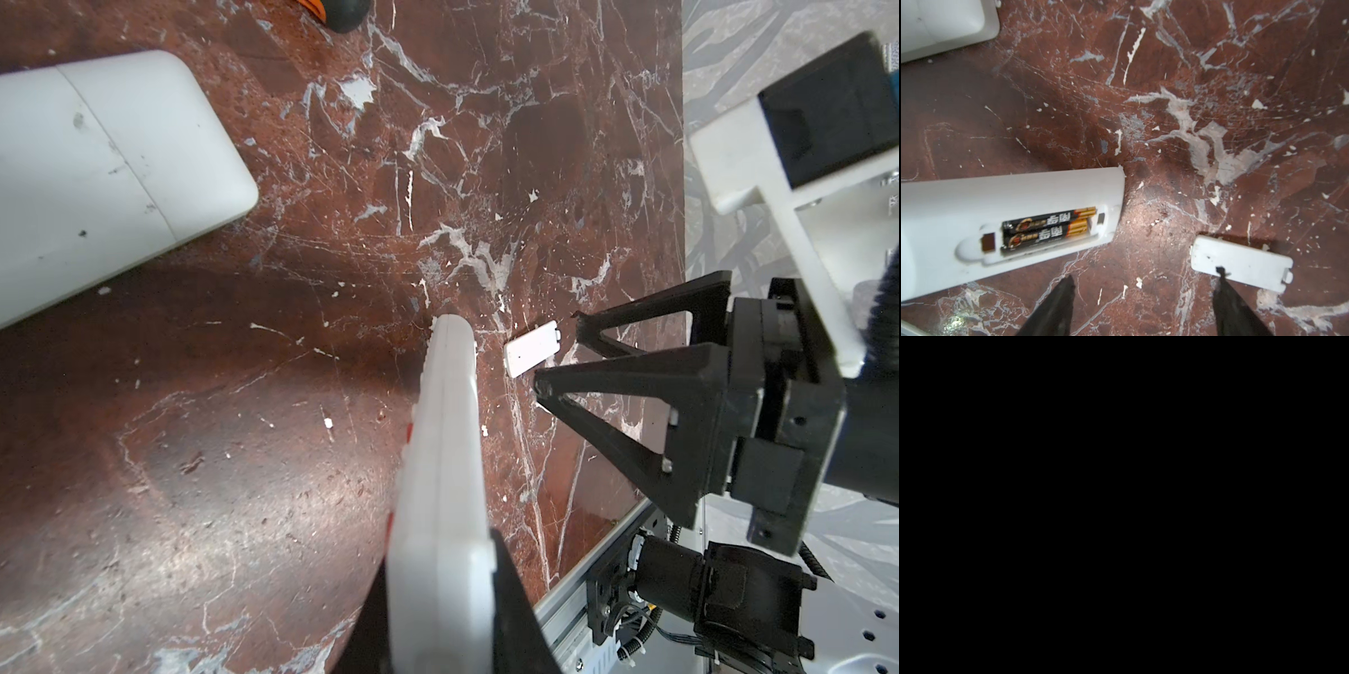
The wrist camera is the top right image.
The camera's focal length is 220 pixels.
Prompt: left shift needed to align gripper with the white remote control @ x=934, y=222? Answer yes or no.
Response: yes

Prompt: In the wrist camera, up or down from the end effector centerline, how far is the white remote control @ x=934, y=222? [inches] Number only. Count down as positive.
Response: -1.2

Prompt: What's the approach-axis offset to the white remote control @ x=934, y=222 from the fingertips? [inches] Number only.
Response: 0.2

